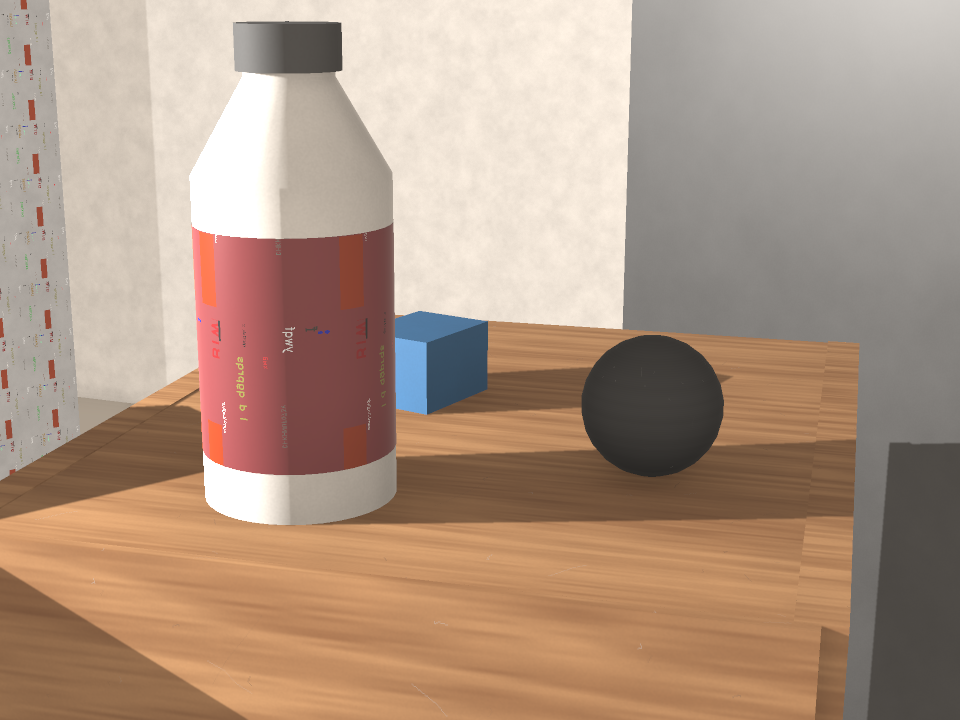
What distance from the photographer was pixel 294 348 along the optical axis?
0.390 meters

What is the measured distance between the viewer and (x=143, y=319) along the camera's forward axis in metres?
4.209

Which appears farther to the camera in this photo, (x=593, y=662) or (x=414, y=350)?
(x=414, y=350)

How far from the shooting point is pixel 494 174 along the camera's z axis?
3.714 meters

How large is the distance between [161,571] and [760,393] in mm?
248

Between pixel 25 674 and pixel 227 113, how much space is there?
0.168 meters

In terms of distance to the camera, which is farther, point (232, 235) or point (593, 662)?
point (232, 235)

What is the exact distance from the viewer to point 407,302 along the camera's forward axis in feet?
12.767

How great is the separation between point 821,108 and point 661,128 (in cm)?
11.3

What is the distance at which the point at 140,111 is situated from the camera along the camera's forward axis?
404.2 centimetres

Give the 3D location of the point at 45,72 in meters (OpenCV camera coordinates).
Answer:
(-0.927, -0.613, 3.034)

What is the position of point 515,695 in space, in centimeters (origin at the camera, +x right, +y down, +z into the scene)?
(0.9, 8.6, 36.3)

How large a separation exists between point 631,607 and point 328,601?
7.9 centimetres

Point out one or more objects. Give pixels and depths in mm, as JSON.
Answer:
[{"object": "bottle", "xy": [294, 289], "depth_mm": 386}, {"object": "ball", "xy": [652, 405], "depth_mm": 420}]

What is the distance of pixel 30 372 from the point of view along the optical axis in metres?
3.136

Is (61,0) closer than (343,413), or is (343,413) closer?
(343,413)

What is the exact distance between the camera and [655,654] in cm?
35.0

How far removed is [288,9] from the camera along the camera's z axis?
380.6cm
